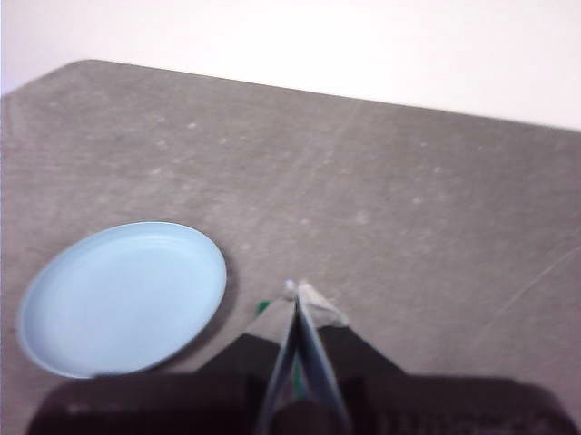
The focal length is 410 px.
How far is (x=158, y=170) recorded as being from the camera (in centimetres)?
62.5

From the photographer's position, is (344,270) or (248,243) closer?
(344,270)

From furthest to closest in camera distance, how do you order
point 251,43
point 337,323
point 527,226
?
point 251,43
point 527,226
point 337,323

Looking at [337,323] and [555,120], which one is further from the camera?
[555,120]

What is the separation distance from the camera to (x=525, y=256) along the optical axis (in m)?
0.48

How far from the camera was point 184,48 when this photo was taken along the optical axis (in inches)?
34.03

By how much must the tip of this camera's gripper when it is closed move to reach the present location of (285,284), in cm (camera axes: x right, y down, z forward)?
(-1.4, 5.0, 32.4)

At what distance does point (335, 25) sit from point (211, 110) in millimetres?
270

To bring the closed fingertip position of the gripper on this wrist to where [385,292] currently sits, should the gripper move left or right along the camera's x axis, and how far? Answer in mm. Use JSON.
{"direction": "right", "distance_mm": 96}

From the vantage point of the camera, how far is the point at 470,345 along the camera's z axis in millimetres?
398

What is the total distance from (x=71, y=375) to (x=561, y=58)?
774 millimetres

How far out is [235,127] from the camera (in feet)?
2.37

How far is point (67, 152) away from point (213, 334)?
0.44 meters

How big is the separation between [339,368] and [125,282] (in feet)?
1.39

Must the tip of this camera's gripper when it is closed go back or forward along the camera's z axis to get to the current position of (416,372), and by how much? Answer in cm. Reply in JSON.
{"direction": "forward", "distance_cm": 24.5}

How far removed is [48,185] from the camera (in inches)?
23.62

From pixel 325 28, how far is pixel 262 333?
2.432 feet

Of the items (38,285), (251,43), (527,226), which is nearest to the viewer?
(38,285)

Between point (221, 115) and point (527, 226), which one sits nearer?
point (527, 226)

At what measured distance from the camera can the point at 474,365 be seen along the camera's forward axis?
382mm

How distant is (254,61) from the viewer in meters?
0.83

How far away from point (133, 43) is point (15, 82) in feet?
1.44

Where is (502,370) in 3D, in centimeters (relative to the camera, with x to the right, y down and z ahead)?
(18.8, 14.2, 37.9)

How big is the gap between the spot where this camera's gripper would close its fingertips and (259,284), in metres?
0.33

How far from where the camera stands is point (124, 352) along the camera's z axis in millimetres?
389

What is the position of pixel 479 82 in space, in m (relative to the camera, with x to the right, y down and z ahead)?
(0.312, -0.231, 0.706)

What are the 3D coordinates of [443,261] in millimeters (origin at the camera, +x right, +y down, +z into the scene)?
(170, 53, 479)
